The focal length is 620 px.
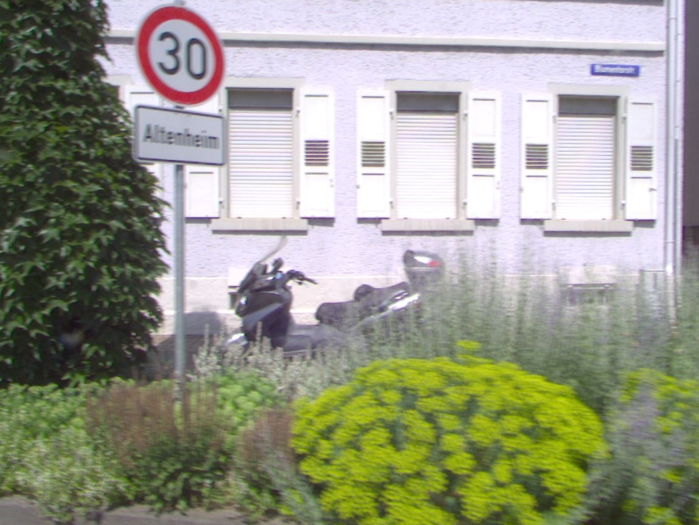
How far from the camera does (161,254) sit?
5012mm

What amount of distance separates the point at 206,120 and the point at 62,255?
1.34 metres

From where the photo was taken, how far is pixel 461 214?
9546mm

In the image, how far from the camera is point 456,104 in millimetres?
9590

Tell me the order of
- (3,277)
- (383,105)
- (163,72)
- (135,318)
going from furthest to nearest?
(383,105)
(135,318)
(3,277)
(163,72)

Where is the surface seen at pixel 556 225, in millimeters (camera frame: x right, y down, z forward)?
(3243, -561, 9538)

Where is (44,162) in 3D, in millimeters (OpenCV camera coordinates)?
(-2068, -654, 4338)

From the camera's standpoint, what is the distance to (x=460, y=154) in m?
9.50

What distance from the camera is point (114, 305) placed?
446 centimetres

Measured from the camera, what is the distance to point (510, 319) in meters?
3.71

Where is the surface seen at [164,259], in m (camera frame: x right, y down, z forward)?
(-1.40, -0.02, 4.79)

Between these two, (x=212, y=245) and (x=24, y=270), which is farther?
(x=212, y=245)

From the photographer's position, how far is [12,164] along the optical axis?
163 inches

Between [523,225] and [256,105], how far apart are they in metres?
4.50

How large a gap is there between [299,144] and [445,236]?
262 cm

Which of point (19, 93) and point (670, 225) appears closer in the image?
point (19, 93)

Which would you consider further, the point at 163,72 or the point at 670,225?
the point at 670,225

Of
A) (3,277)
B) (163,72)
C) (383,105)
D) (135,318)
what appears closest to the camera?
(163,72)

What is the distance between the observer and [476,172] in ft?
31.0

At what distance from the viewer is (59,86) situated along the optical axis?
4387mm

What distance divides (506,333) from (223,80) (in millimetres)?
2350

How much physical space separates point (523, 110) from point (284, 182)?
385 centimetres

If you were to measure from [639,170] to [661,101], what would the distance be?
112 cm
